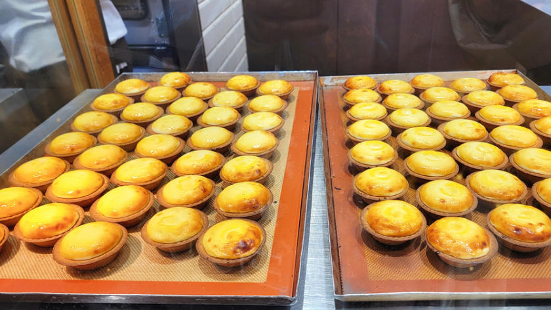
Depth estimate for the cheese tart at [90, 245], please. Give it in metres.

0.448 metres.

For the log: distance between the cheese tart at [90, 245] and the spot at pixel [313, 295], in metres?

0.207 metres.

I'm checking: the spot at pixel [313, 295] further than 0.24 metres from the camera? Yes or no?

Yes.

At what distance from the camera does the spot at pixel [33, 268] appear, in metres?

0.459 metres.

The spot at pixel [206, 247] and the spot at pixel [20, 207]: distance, in metres?

0.214 metres.

